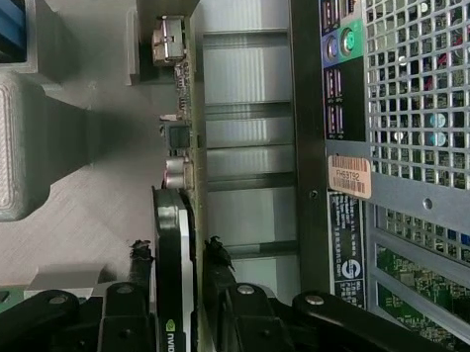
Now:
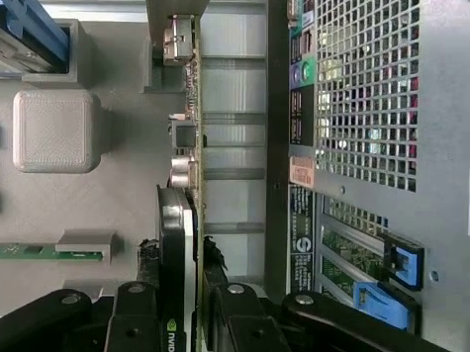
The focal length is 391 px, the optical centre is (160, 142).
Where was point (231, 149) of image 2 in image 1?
[247, 150]
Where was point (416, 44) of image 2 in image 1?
out of view
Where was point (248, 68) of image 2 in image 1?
[266, 45]
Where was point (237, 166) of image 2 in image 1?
[258, 171]
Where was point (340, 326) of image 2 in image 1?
on the gripper
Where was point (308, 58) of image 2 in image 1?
[351, 23]
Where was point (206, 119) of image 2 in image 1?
[211, 113]
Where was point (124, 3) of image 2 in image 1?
out of view
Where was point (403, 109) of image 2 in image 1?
out of view
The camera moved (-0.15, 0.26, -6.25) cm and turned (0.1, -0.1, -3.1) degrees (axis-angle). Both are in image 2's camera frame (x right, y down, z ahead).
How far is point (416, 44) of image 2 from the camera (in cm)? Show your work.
Same point in image 1: out of view, so can't triangulate
Depth ≈ 14.2 cm
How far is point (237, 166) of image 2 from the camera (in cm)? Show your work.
Same point in image 1: (258, 171)
Lens distortion: small
Corrected for the turn = (258, 171) rotated by (-0.1, 0.1, 3.1) degrees = (257, 177)
Parallax in x = 257 - 237 = 20 px
Pixels from centre = 257 - 160 = 97 px
Depth = (focal length · move right - pixels from centre · move ahead) / parallax = (391 · (-0.15) - 97 · (-6.25)) / 20 = (-58.65 - (-606.25)) / 20 = 547.6 / 20 = 27.4 cm
